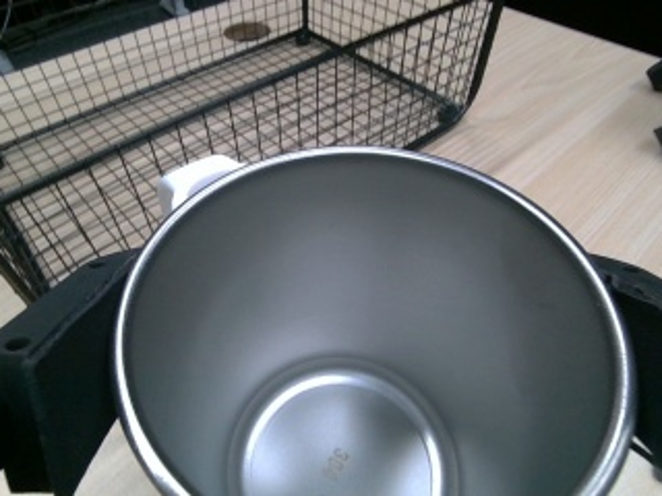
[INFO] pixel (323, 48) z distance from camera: 44.3 cm.
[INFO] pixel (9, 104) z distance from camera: 37.4 cm.
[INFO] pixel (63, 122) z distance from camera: 34.8 cm.
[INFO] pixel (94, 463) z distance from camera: 18.8 cm.
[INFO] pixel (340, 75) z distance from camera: 41.1 cm.
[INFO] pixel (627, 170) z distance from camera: 32.9 cm.
